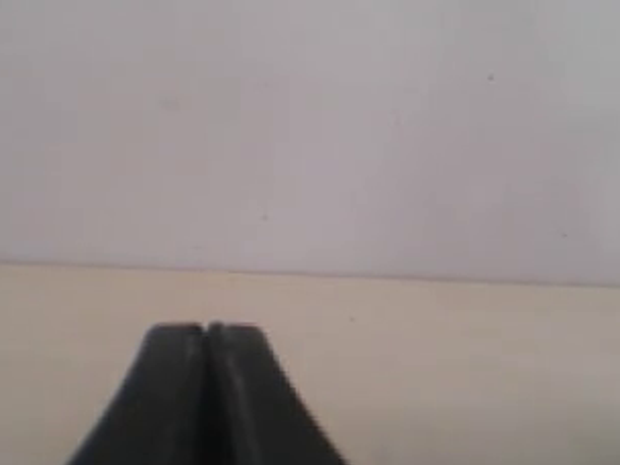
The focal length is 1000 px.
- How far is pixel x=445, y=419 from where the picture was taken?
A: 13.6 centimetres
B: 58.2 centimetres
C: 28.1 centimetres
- B
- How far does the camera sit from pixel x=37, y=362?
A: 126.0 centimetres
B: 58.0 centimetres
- B
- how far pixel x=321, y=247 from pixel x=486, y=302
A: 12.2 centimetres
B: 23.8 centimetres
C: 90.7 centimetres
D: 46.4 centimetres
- A
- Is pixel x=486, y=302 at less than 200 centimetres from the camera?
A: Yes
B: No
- A
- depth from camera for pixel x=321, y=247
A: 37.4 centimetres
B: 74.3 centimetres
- B
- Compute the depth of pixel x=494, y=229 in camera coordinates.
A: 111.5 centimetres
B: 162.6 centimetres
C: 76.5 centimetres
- C
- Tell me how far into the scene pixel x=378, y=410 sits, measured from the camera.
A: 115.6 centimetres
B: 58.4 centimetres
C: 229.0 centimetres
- B
